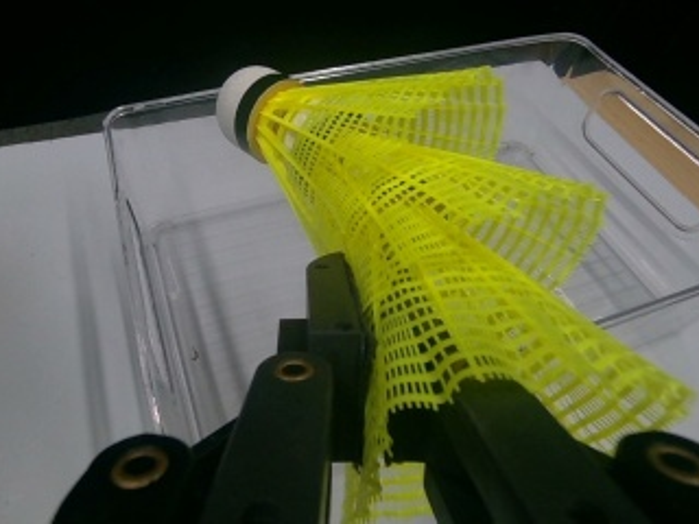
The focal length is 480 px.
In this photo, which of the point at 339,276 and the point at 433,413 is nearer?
the point at 433,413

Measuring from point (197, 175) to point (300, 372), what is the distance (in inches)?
9.28

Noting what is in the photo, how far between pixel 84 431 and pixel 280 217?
14.4 cm

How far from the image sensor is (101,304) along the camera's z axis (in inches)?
8.85

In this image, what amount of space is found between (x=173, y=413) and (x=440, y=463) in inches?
6.40

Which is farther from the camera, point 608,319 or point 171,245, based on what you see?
point 171,245

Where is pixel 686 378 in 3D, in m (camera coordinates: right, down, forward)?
(0.165, 0.057, 0.244)

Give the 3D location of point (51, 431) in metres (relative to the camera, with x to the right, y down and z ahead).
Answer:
(-0.125, 0.071, 0.189)

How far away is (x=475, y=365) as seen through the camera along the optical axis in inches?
2.79

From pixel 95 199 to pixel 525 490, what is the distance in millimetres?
273

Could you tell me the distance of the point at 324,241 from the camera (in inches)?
4.35

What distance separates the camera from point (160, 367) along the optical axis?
21.0 centimetres

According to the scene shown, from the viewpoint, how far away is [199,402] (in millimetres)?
203

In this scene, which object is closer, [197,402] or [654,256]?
[197,402]

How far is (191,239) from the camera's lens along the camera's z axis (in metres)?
0.253

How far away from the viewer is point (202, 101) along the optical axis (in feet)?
0.682

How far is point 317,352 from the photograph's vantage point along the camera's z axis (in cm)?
7.7
